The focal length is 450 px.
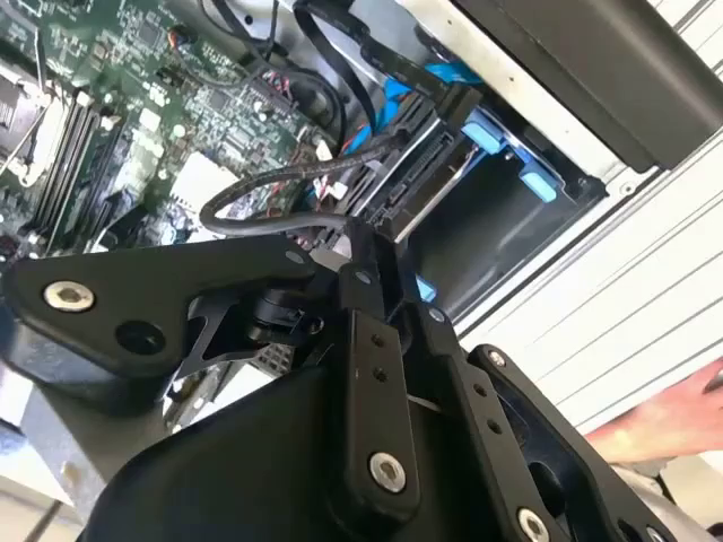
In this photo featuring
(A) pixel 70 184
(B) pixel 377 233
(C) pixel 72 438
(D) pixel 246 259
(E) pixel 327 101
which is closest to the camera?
(C) pixel 72 438

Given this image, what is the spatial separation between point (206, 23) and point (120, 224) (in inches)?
5.96

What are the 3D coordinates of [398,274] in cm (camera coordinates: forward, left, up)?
(13.9, -1.2, -0.2)

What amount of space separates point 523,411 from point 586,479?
2.1 cm

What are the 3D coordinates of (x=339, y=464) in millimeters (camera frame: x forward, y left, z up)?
(65, 3, -28)

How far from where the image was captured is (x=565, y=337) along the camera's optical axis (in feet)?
1.307

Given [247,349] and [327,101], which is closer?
[247,349]

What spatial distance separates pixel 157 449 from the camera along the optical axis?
0.199 ft

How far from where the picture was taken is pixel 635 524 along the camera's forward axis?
0.265ft

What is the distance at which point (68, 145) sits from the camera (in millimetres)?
333

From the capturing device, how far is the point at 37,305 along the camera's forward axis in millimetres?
64

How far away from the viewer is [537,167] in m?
0.180

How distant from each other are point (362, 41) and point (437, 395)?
0.444 ft

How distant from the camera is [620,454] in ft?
1.685

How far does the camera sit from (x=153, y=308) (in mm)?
75

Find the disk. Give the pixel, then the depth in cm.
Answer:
(443, 171), 19.4 cm

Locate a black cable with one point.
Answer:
(208,213)

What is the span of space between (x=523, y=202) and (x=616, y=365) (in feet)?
0.849

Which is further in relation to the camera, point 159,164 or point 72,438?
point 159,164
